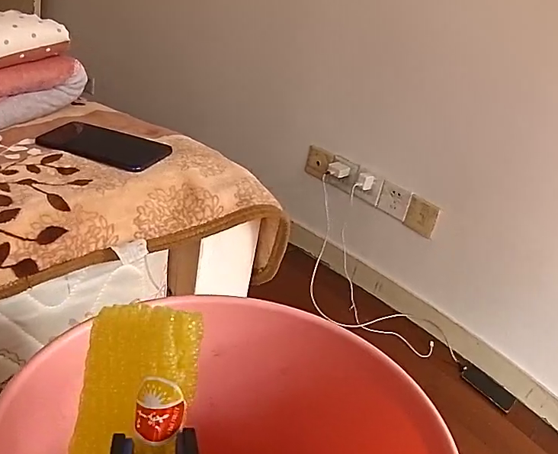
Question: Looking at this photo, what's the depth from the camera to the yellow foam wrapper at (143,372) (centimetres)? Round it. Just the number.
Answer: 12

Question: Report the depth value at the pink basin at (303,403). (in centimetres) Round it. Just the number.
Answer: 29

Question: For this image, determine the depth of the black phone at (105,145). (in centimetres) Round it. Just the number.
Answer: 50

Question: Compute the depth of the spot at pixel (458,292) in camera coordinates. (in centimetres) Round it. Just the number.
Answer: 119

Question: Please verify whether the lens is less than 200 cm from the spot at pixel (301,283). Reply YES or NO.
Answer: YES.

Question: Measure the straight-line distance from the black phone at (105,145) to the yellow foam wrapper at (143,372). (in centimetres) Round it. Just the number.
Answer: 43

